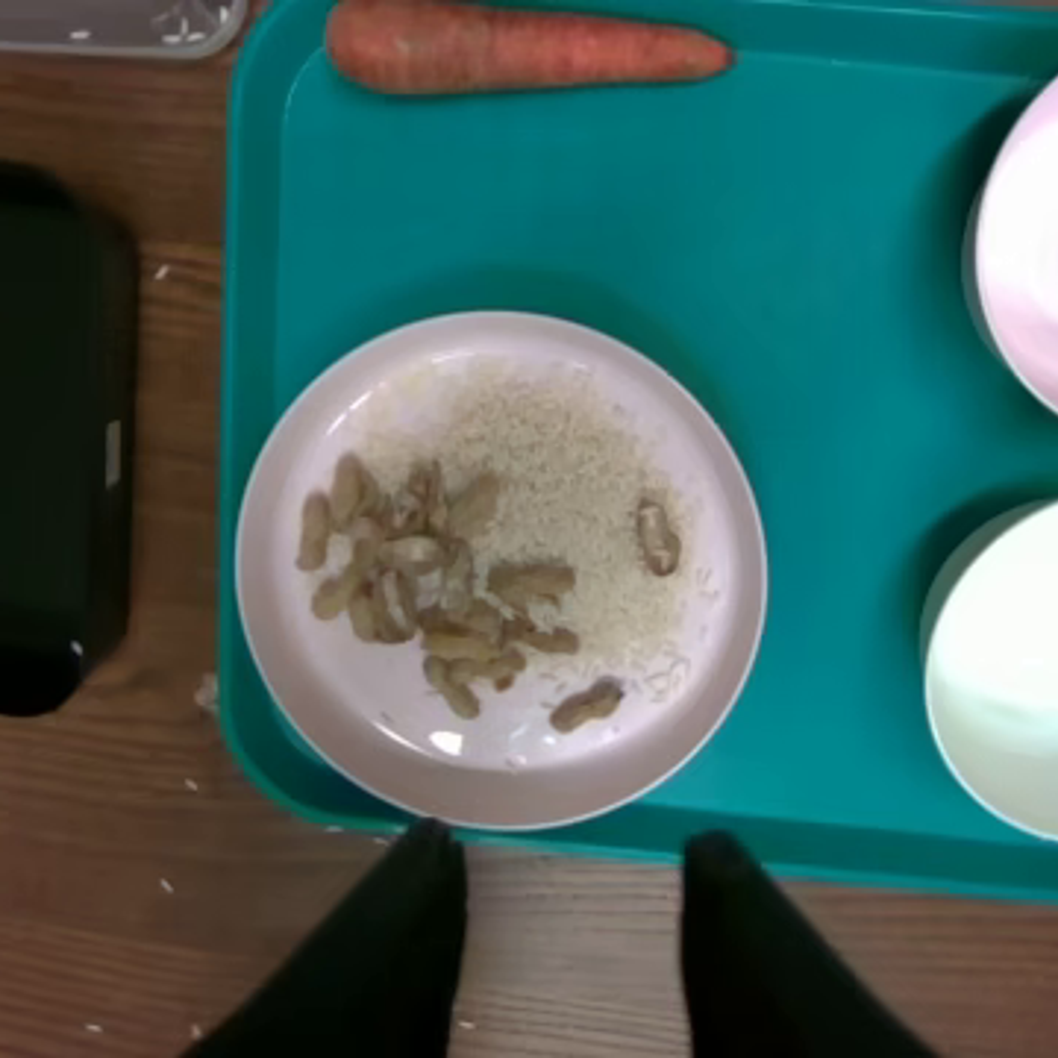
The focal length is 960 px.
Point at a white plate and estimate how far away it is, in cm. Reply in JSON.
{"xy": [492, 774], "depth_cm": 36.2}
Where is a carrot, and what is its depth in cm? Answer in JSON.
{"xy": [412, 45], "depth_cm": 29.4}
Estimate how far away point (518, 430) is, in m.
0.334
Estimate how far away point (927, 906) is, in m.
0.374
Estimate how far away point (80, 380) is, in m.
0.345
